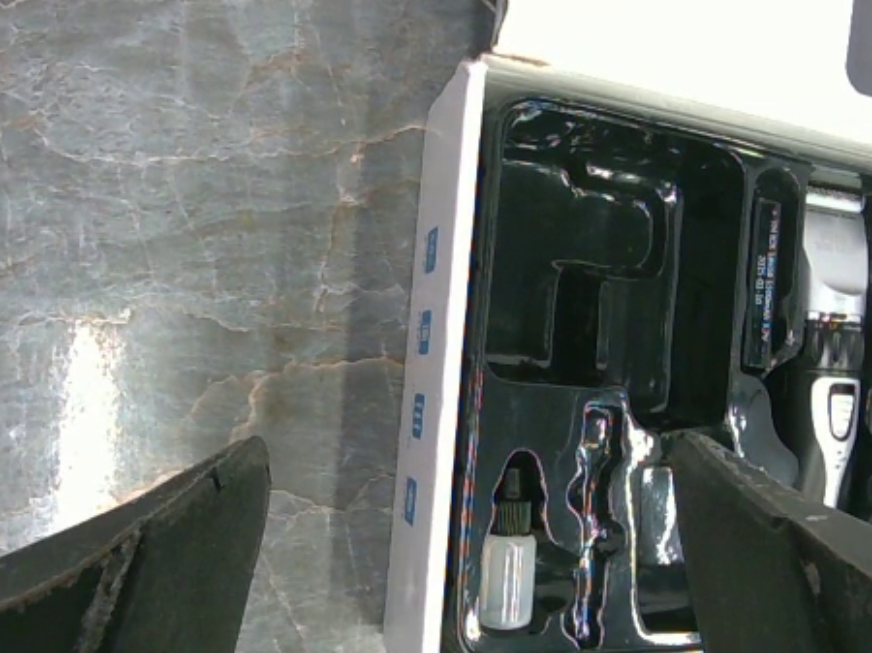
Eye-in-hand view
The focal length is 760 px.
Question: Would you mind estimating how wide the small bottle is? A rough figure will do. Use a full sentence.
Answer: A gripper closing on the small bottle needs an opening of about 2cm.

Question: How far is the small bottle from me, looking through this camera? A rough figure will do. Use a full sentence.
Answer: The depth of the small bottle is 25cm.

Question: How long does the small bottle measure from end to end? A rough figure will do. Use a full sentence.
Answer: The real-world length of the small bottle comes to approximately 5cm.

